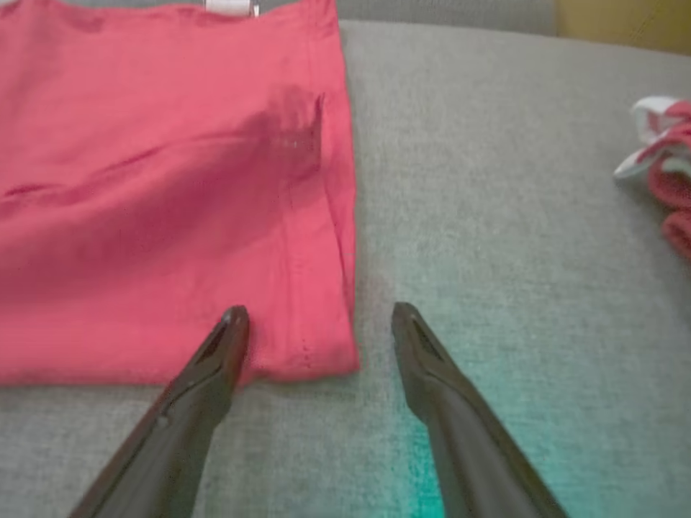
Do you think the garment at <68, 252> or the spot at pixel <583, 278> is closer to the camera? -> the garment at <68, 252>
What's the straight distance from the spot at pixel <249, 240> over to the garment at <68, 252>? -> about 51 mm
what is distance of the spot at pixel <236, 162> to the camera -> about 105 mm
how about the spot at pixel <249, 240>, is it farther than 50 mm from the camera -> yes
